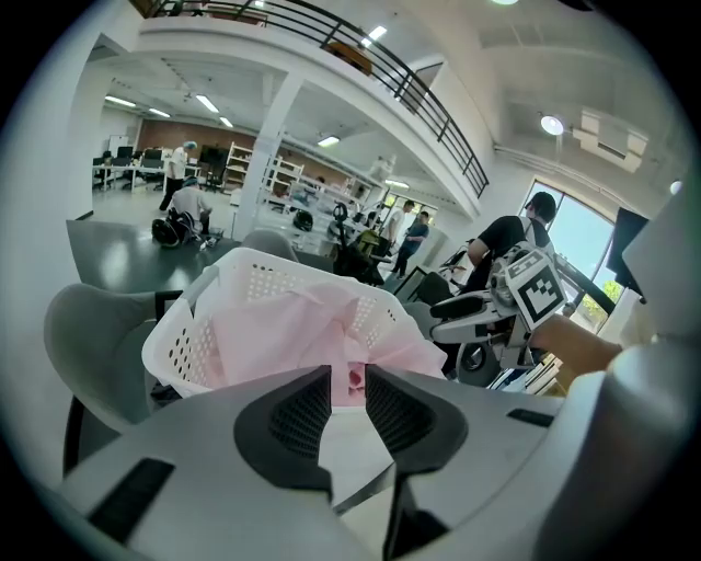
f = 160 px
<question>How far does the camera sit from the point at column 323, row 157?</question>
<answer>2.26 m</answer>
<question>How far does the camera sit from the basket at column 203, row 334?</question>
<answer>0.18 m</answer>
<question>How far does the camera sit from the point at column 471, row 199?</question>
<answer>3.60 m</answer>
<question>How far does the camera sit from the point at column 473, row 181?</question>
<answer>3.60 m</answer>
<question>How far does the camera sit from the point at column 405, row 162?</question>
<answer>3.44 m</answer>
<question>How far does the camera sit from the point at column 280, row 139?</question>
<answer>1.76 m</answer>
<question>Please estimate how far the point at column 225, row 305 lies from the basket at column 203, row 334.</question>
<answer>0.08 m</answer>
